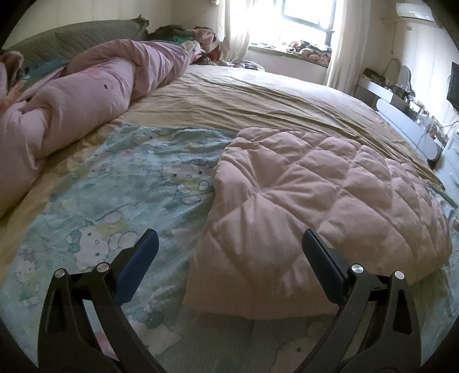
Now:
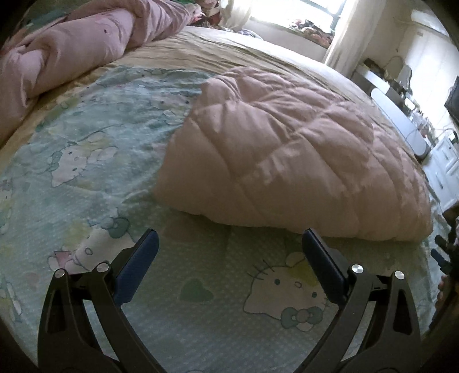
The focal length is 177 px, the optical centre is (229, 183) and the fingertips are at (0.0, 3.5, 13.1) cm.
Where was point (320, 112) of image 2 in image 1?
[339, 191]
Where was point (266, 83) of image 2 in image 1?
[281, 153]
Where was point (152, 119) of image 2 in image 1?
[167, 197]
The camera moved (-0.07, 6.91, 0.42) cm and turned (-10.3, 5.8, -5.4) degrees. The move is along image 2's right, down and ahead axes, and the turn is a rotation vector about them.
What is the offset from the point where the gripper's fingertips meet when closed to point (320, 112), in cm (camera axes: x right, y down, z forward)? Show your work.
In image 1: (339, 191)
Lens distortion: too large to triangulate
Depth: about 17.8 cm
Right of the camera: about 10.8 cm
Down from the camera: about -8.3 cm
Offset = (right, down, depth) - fingertips = (10.8, -8.3, 17.8) - (0.0, 3.5, 13.1) = (10.8, -11.8, 4.7) cm
Between the fingers? no
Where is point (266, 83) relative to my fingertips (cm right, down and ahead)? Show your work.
In image 1: (281, 153)
Lens distortion: too large to triangulate
Depth: about 21.9 cm
Right of the camera: about 5.3 cm
Down from the camera: about -14.2 cm
Offset = (right, down, depth) - fingertips = (5.3, -14.2, 21.9) - (0.0, 3.5, 13.1) = (5.3, -17.7, 8.8) cm
Between the fingers? no
